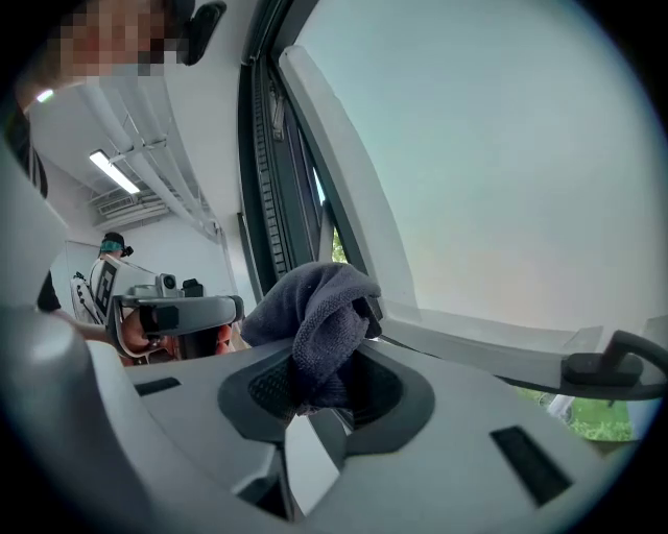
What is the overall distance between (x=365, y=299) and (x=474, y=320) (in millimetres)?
212

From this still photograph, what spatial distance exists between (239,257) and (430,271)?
2.889 metres

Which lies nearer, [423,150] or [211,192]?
[423,150]

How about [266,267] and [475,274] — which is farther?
[266,267]

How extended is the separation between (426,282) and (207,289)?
400.0 cm

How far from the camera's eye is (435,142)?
143 mm

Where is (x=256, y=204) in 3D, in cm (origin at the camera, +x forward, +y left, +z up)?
(24.6, 13.2, 10.0)

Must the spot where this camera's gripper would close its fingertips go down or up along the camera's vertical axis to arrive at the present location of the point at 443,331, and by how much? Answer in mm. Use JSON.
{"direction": "down", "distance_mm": 63}

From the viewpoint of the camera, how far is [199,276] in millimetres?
2847

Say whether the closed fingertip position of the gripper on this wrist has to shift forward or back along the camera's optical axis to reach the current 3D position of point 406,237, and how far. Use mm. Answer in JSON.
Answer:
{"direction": "forward", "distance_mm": 127}

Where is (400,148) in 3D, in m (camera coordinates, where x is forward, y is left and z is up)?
(0.181, -0.093, 0.159)

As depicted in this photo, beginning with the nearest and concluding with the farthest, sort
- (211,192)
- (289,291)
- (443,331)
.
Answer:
1. (289,291)
2. (443,331)
3. (211,192)

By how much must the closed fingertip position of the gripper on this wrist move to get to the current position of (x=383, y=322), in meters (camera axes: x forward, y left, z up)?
(0.211, -0.115, -0.075)

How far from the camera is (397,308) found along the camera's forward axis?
0.297 metres

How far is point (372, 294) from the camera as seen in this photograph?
9.6 centimetres

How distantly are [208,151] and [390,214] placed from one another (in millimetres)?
1084

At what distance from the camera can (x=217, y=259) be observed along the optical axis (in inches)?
117.82

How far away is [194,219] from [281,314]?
316.3 cm

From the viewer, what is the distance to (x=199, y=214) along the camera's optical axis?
87.34 inches

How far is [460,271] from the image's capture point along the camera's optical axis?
180 mm

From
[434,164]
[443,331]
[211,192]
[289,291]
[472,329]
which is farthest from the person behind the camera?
[211,192]

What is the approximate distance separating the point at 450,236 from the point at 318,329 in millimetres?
200

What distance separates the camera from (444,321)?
22.0cm

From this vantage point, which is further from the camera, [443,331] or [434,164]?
[443,331]

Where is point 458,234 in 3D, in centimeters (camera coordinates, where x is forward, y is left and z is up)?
(16.7, -15.9, 3.7)

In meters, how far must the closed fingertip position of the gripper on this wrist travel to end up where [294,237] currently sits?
0.184

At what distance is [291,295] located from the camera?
10.0cm
